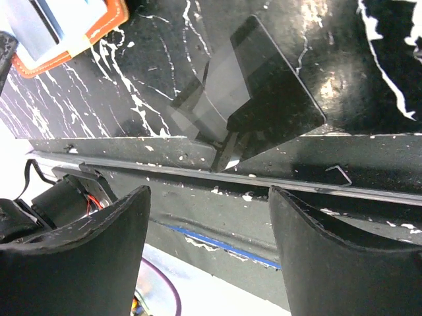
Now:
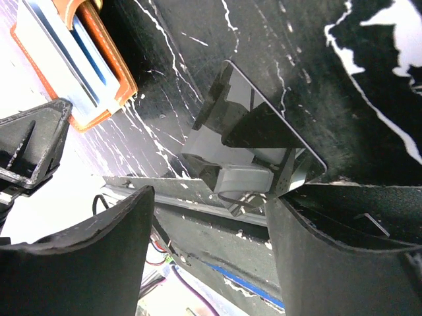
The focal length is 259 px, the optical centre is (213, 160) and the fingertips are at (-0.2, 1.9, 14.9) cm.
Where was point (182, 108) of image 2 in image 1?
[182, 61]
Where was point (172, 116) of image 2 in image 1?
[166, 69]
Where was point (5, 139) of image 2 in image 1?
out of view
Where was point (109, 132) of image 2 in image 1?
[63, 85]
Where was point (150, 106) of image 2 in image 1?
[138, 56]
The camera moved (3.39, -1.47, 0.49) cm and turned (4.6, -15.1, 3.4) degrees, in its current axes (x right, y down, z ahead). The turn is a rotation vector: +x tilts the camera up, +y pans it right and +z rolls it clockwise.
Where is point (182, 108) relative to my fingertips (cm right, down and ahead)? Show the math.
Same point in image 1: (182, 61)
Lens distortion: small
Corrected for the turn = (182, 61) rotated by (-4.6, 15.1, -3.4) degrees = (245, 84)
Disparity in x = 245 - 182 = 63 px
Pixels from centre = 245 - 213 = 32 px
Depth = (focal length * move right - pixels from centre * move ahead) / disparity = (259 * 3.39 - 32 * 0.49) / 63 = (878.01 - 15.68) / 63 = 862.33 / 63 = 13.7 cm
Right of the camera = (x - centre x) * depth / focal length = (182 - 213) * 13.7 / 259 = -1.6 cm
Down from the camera = (y - centre y) * depth / focal length = (108 - 160) * 13.7 / 259 = -2.8 cm
Offset = (right, down, depth) - fingertips = (-1.6, -2.8, 13.7) - (-0.2, 1.9, 14.9) = (-1.4, -4.7, -1.2) cm
Between the fingers? no
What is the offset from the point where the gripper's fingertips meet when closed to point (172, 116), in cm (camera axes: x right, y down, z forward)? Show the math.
Same point in image 1: (166, 69)
Lens distortion: small
Corrected for the turn = (166, 69) rotated by (-4.6, 15.1, -3.4) degrees = (231, 94)
Disparity in x = 231 - 172 = 59 px
Pixels from centre = 231 - 213 = 18 px
Depth = (focal length * move right - pixels from centre * move ahead) / disparity = (259 * 3.39 - 18 * 0.49) / 59 = (878.01 - 8.82) / 59 = 869.19 / 59 = 14.7 cm
Right of the camera = (x - centre x) * depth / focal length = (172 - 213) * 14.7 / 259 = -2.3 cm
Down from the camera = (y - centre y) * depth / focal length = (116 - 160) * 14.7 / 259 = -2.5 cm
Offset = (right, down, depth) - fingertips = (-2.3, -2.5, 14.7) - (-0.2, 1.9, 14.9) = (-2.1, -4.4, -0.2) cm
Between the fingers? no
